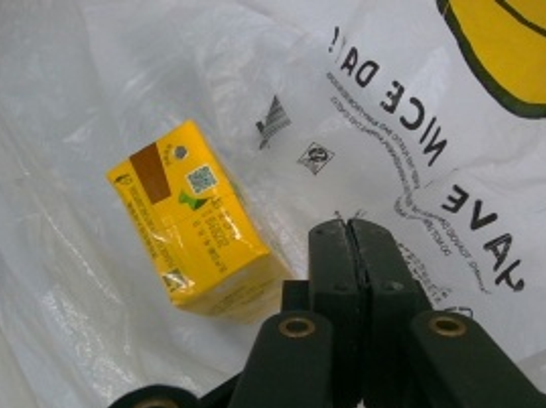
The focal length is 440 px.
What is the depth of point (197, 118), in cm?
29.1
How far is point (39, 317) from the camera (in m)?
0.270
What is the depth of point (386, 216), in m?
0.248
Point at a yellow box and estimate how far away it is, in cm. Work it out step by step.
Position in the image: (220, 268)
Endpoints: (153, 262), (243, 207)
Size in pixels = sqrt((243 - 153)^2 + (262 - 207)^2) = 105 px
True size: about 3.8 cm
Distance = focal length * true size / size in pixels = 440 * 3.8 / 105 = 15.9 cm
